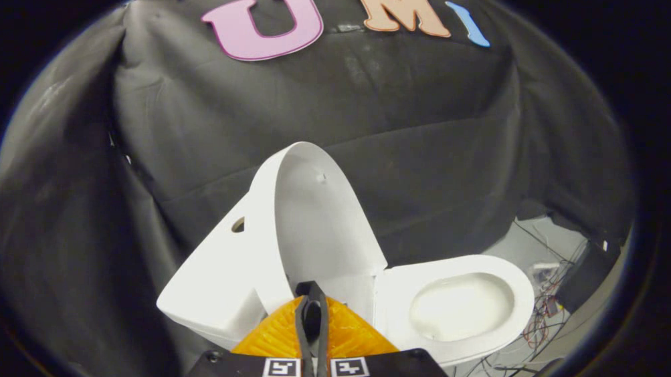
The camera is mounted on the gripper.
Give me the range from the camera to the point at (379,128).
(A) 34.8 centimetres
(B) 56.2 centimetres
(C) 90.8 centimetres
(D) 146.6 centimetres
B
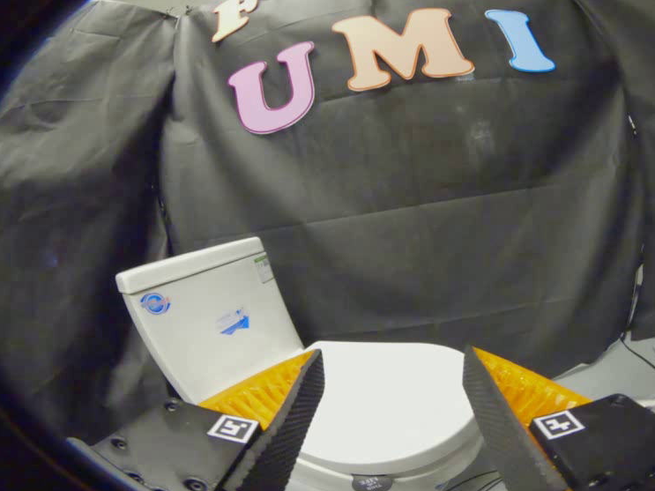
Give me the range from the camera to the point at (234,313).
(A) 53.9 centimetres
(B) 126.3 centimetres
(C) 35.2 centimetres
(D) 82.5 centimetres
A
